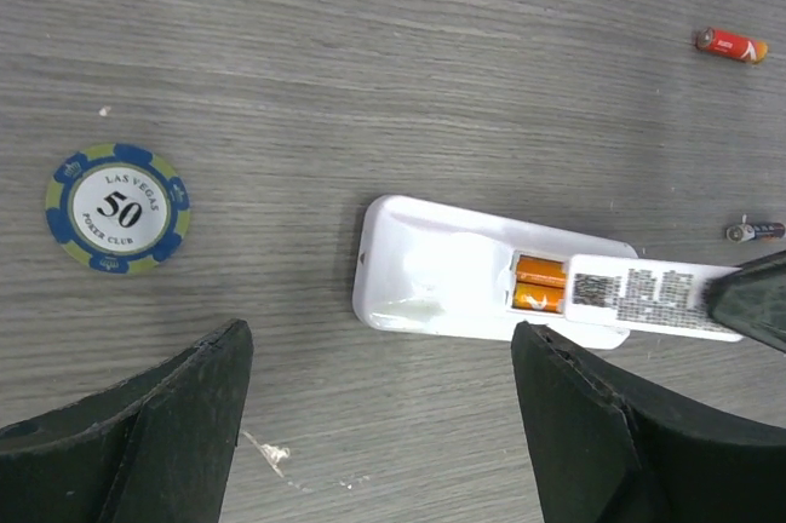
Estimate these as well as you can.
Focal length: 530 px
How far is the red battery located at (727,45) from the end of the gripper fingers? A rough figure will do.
About 240 mm straight-line.
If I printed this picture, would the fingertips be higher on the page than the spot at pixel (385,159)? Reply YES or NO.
NO.
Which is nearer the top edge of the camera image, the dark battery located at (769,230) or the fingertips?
The dark battery located at (769,230) is closer to the top edge than the fingertips.
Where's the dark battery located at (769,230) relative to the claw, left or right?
Looks like right.
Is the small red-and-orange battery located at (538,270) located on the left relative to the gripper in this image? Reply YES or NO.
NO
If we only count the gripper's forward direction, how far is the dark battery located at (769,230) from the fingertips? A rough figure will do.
That'd be 120 mm.
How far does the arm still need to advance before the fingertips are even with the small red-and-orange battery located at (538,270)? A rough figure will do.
50 mm in the pointing direction.
